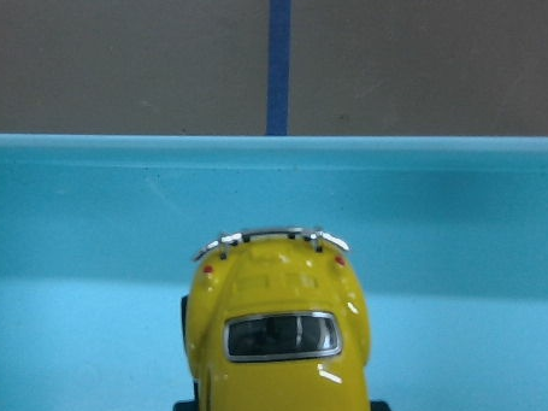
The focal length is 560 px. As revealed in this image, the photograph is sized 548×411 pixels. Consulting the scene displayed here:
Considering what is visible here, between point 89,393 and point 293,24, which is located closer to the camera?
point 293,24

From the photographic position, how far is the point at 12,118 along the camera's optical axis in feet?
0.93

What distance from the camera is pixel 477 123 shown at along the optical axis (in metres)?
0.26

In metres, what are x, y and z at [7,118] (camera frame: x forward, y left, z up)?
(0.284, 0.137, 0.045)

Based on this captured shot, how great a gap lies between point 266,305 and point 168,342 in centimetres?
17.1

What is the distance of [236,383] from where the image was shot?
12.3 cm

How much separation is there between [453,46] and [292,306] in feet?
0.60

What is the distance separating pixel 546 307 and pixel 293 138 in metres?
0.14

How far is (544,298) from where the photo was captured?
266mm

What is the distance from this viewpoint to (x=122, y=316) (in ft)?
0.94

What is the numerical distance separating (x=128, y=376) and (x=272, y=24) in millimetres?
192

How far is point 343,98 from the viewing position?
0.27 metres

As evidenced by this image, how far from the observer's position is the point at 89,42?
0.28 meters

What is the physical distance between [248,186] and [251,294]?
0.14 metres

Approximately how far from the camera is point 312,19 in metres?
0.27

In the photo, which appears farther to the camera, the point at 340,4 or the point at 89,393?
the point at 89,393

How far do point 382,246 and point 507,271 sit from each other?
0.06 metres

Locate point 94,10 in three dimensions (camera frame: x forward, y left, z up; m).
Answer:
(0.278, 0.089, 0.097)

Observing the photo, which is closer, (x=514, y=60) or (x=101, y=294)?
(x=514, y=60)

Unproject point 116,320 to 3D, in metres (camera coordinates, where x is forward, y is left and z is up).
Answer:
(0.285, 0.082, -0.060)

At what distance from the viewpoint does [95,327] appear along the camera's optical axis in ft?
0.94
